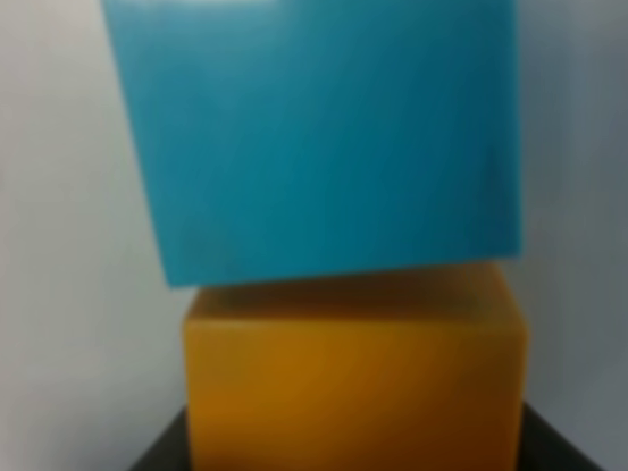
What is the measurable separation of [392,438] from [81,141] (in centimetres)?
6.4

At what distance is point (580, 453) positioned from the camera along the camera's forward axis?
0.324 feet

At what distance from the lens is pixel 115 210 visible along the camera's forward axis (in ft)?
0.366

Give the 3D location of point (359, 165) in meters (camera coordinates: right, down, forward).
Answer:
(0.005, -0.008, 0.074)

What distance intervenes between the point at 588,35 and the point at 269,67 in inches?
2.21

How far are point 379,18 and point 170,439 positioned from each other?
67 mm

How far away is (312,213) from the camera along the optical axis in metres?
0.076

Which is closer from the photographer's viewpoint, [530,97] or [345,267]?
[345,267]

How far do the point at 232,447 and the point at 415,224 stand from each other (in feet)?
0.116

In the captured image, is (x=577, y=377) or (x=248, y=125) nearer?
(x=248, y=125)

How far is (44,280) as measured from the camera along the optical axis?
11.6cm

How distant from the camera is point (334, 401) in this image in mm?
81

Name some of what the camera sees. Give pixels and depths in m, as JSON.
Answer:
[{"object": "blue cube", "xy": [318, 123], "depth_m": 0.072}, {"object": "orange cube", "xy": [352, 394], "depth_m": 0.080}]

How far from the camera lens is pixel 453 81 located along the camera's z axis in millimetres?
71

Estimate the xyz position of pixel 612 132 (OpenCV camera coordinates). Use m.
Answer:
(0.045, -0.016, 0.106)

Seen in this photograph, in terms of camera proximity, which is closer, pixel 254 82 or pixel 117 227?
pixel 254 82

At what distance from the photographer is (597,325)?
4.62 inches

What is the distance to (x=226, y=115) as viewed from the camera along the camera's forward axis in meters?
0.070
